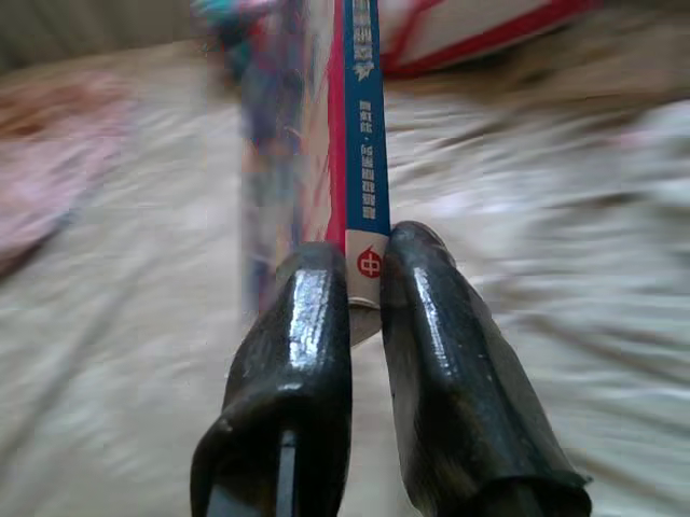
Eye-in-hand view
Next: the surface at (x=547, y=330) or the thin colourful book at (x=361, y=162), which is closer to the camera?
the thin colourful book at (x=361, y=162)
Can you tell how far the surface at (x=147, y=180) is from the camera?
834 millimeters
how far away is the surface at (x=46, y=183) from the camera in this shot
835 millimeters
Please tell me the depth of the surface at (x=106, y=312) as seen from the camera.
570 millimeters
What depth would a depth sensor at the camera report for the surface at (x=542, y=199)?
606 millimeters
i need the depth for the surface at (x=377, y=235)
93 millimeters
